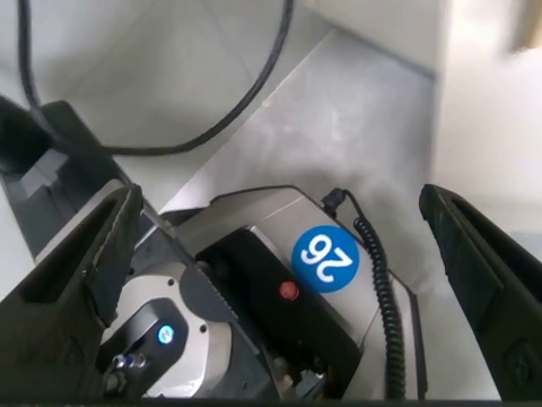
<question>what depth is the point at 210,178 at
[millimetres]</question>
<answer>986 millimetres</answer>
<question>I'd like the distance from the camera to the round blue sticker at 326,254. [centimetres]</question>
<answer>52.9 centimetres</answer>
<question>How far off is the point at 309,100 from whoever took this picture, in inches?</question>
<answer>36.2 inches</answer>
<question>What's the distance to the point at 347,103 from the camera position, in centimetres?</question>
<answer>87.9 centimetres</answer>
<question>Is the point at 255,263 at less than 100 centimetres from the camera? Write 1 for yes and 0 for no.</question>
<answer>1</answer>
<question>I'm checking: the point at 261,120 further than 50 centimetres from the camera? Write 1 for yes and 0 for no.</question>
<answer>1</answer>
